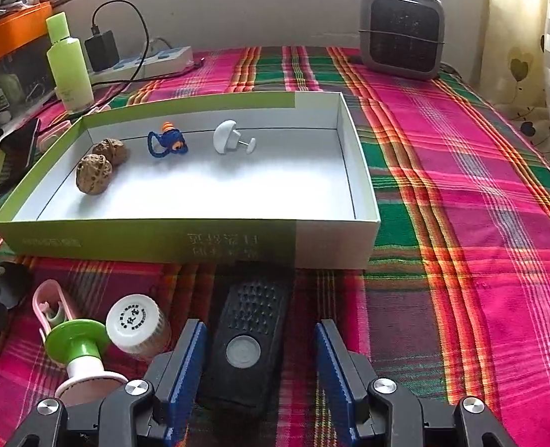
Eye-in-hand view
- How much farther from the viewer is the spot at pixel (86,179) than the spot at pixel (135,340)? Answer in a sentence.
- The spot at pixel (86,179) is farther by 8.1 cm.
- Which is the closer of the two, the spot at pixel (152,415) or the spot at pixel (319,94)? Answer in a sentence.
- That's the spot at pixel (152,415).
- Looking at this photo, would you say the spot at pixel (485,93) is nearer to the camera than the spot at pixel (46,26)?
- no
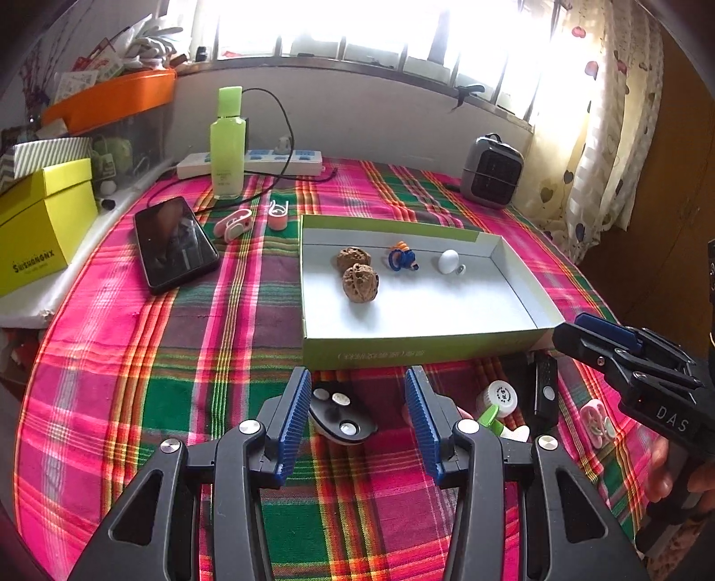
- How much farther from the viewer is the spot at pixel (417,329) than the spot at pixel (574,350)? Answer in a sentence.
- The spot at pixel (417,329) is farther by 9.7 cm.
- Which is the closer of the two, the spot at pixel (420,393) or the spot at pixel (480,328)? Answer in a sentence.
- That's the spot at pixel (420,393).
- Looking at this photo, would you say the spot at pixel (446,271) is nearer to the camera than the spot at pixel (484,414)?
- no
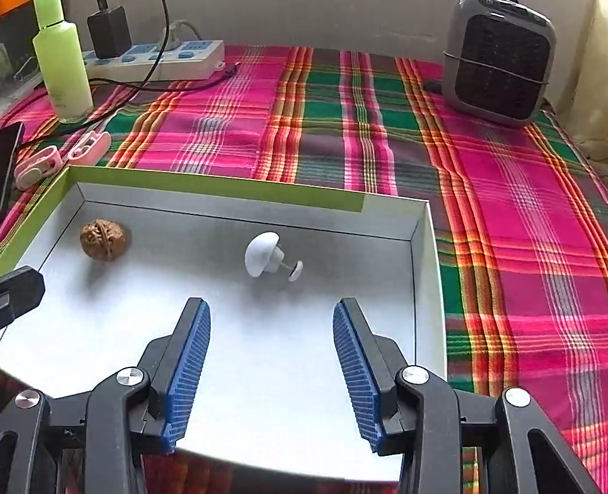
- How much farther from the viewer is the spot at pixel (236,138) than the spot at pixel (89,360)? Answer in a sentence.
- The spot at pixel (236,138) is farther by 12.7 cm.
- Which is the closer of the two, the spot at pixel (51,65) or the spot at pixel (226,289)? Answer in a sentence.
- That's the spot at pixel (226,289).
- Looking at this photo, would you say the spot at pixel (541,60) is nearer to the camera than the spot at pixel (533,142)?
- yes
